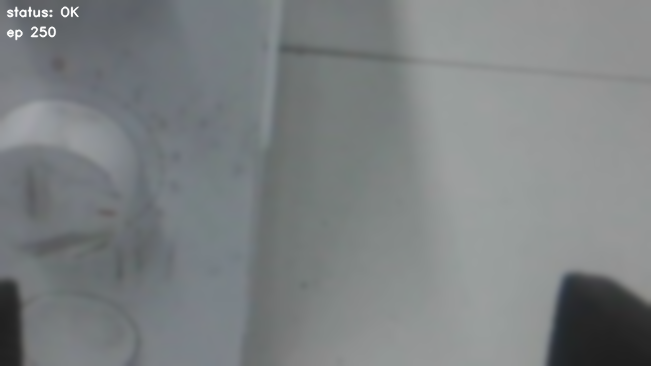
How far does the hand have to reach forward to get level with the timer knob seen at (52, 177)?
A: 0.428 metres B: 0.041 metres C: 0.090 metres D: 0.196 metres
C
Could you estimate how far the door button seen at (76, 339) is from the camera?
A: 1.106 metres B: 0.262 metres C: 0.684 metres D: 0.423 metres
B
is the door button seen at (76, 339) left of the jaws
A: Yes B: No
A
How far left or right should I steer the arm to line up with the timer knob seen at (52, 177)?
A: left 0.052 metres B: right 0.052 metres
A
